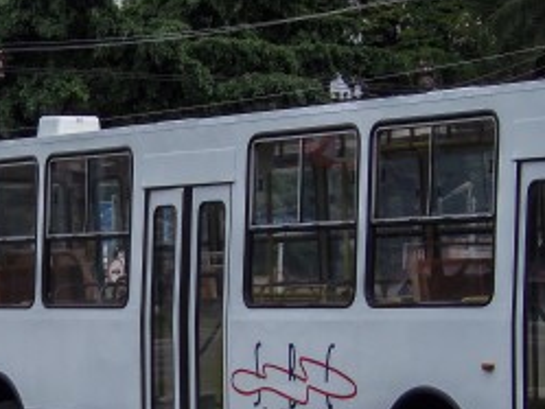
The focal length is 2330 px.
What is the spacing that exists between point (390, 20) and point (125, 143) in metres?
48.5

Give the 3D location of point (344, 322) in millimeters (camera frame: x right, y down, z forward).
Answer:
(442, 725, 14305)

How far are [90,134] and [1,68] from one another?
3034cm

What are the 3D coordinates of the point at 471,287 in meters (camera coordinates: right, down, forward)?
(1.13, 0.47, 13.20)

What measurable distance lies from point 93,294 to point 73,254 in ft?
1.59

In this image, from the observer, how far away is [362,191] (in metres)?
14.2

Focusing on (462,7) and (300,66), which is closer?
(300,66)

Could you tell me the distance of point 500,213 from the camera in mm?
13022

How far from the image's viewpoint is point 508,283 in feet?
42.2

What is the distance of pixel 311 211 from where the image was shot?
14.7 m

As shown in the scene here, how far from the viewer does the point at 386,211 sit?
45.9ft

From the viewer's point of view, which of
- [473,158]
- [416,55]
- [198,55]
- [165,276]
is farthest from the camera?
[416,55]

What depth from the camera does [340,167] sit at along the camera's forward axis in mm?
14434

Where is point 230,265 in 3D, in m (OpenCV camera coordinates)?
(-0.27, 0.41, 15.50)

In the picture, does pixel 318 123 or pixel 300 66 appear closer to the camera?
pixel 318 123

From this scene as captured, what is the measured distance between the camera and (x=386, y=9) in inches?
2542

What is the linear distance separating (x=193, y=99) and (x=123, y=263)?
33.1m

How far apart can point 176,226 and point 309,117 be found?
1.80 metres

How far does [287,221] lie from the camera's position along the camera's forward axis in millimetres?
14987

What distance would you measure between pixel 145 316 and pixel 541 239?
14.4 feet

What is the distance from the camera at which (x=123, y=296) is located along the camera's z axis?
16667mm

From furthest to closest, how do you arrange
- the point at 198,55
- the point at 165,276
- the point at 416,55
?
the point at 416,55
the point at 198,55
the point at 165,276

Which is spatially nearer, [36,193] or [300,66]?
[36,193]
